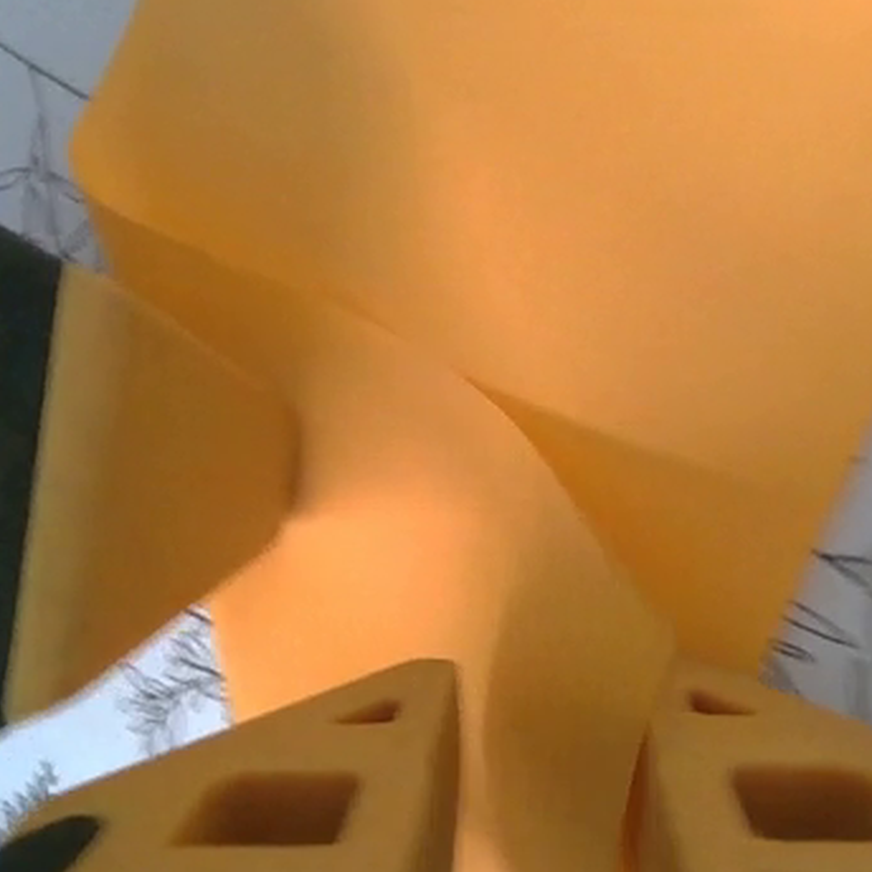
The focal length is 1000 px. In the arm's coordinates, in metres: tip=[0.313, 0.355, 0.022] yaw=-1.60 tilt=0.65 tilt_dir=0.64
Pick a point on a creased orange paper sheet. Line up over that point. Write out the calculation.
Creased orange paper sheet: at (566, 84)
Spot straight below the gripper: (543, 707)
Gap right in the picture ≈ 0.001 m
Gap up in the picture ≈ 0.060 m
Picture right, in the arm's axes = (cos(yaw), sin(yaw)) = (cos(-1.60), sin(-1.60)) = (-0.029, -1.000)
Picture up, in the arm's axes = (-sin(yaw), cos(yaw)) = (1.000, -0.029)
Move = gap right · picture right + gap up · picture up = 0.001 · (-0.029, -1.000) + 0.060 · (1.000, -0.029) = (0.060, -0.003) m
New position = tip + move = (0.313, 0.355) + (0.060, -0.003) = (0.373, 0.352) m
Distance to move = √(0.060² + (-0.003)²) = 0.060 m
Lined up to begin with (within 0.02 m)? 0.060 ≥ 0.02, so no
